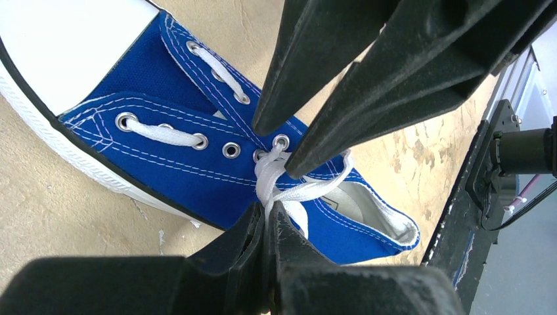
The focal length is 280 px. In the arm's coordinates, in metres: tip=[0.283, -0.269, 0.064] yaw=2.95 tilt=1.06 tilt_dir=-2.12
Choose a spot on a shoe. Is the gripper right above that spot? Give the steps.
Shoe: pixel (130, 98)
Spot straight below the gripper: (229, 205)
Error right in the image ≈ -0.067 m
Error up in the image ≈ 0.050 m
Image right, in the arm's axes = (cos(yaw), sin(yaw)) = (cos(2.95), sin(2.95)) = (-0.982, 0.190)
Image up, in the arm's axes = (-sin(yaw), cos(yaw)) = (-0.190, -0.982)
Move = error right × image right + error up × image up = -0.067 × (-0.982, 0.190) + 0.050 × (-0.190, -0.982) = (0.056, -0.062) m
Goal = tip + move = (0.283, -0.269) + (0.056, -0.062) = (0.339, -0.331) m
Distance to move = √(0.056² + (-0.062)²) = 0.084 m
Lined up (within 0.02 m)? 0.084 ≥ 0.02, so no
